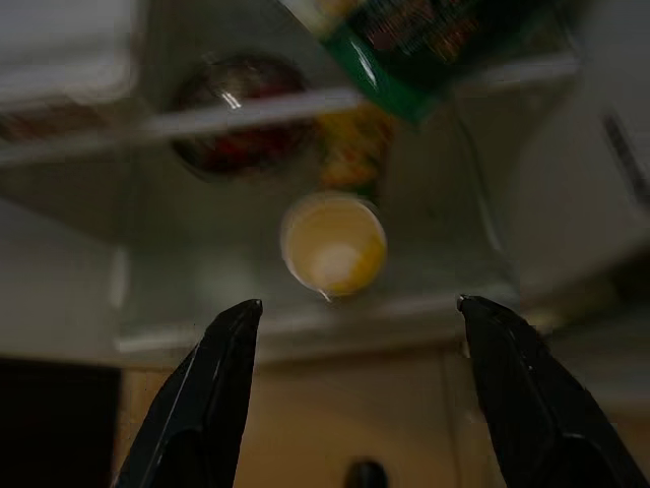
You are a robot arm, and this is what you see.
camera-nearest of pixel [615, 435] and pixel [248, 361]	pixel [615, 435]
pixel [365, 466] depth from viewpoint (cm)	63.8
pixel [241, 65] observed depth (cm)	45.8
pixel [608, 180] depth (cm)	24.2
